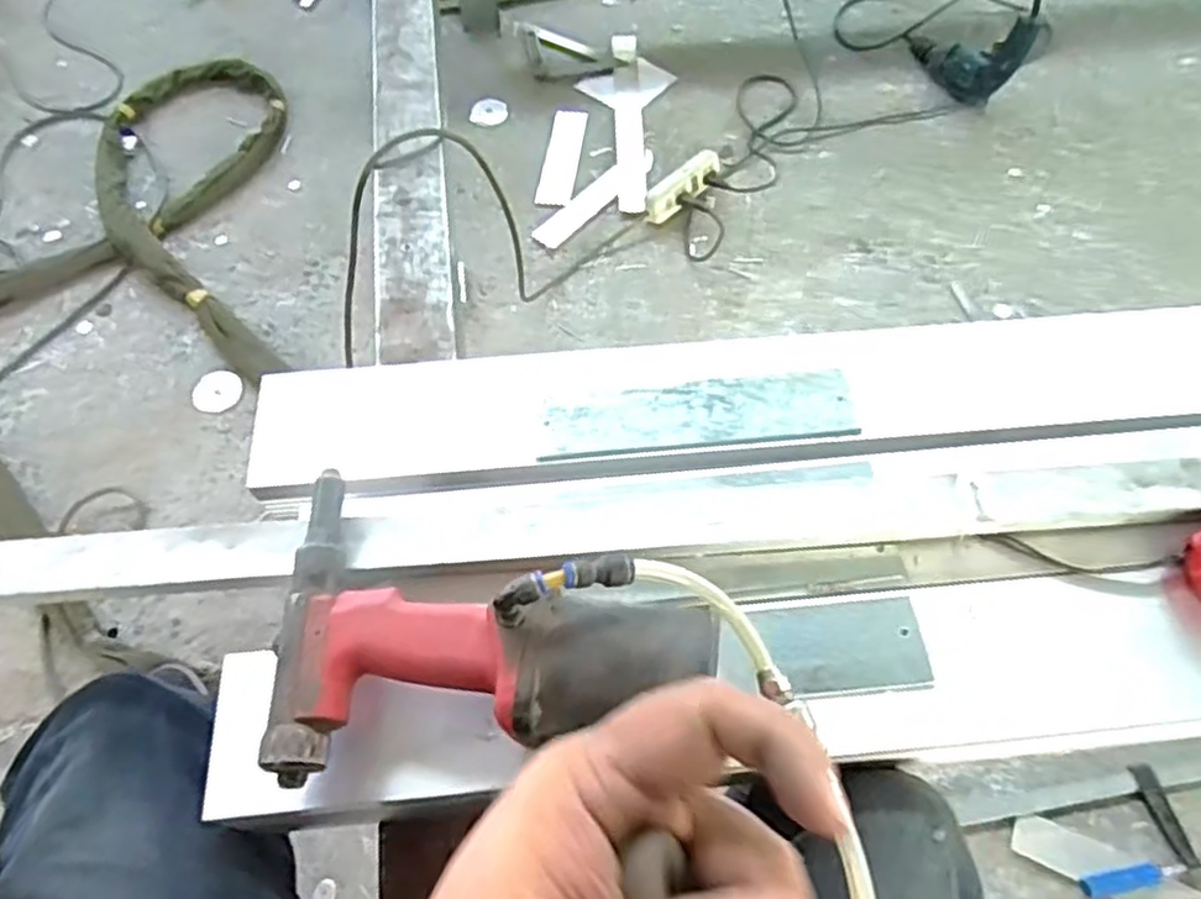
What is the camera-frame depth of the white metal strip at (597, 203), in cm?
146.0
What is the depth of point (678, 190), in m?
1.414
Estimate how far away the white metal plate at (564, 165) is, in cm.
152.2
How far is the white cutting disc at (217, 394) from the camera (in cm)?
127.1
